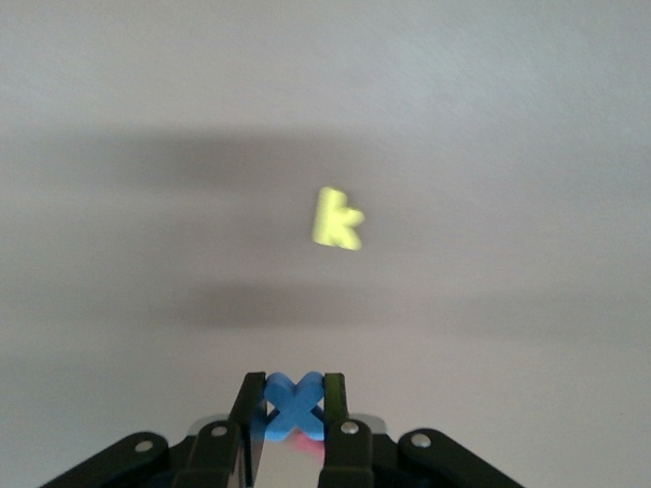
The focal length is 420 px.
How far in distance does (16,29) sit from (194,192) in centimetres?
12.4

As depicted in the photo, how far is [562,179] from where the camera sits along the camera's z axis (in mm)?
235

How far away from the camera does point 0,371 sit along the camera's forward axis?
0.281m

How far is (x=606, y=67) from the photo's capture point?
0.715 ft

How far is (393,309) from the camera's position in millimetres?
261

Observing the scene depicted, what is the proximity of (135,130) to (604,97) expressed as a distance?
257mm

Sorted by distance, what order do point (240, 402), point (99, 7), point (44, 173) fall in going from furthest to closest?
point (44, 173) > point (99, 7) > point (240, 402)

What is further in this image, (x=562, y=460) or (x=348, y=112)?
(x=562, y=460)

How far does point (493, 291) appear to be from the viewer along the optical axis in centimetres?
25.6

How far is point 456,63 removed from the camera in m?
0.219

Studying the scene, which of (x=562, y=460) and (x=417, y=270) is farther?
(x=562, y=460)

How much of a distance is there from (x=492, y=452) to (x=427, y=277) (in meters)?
0.143

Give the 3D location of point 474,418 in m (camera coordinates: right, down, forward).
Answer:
(0.102, 0.119, 0.284)

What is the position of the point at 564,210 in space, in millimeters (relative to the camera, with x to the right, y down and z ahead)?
(138, -19, 240)

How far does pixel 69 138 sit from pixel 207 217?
89mm

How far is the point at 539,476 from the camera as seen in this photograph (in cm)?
29.7

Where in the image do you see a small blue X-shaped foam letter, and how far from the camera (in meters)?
(294, 401), 0.147 meters

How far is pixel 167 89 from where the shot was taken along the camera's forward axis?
226 mm
